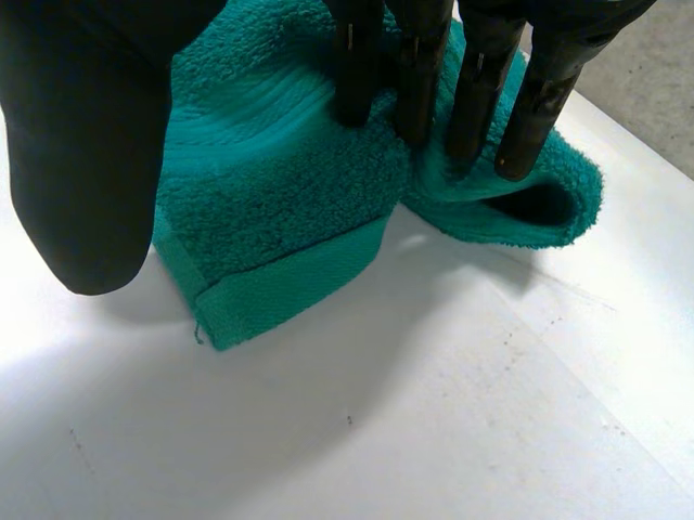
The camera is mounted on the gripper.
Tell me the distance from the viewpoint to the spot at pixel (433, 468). about 12.2 cm
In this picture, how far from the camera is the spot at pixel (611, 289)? about 23.5 cm
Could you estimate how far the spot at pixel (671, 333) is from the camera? about 23.3 cm
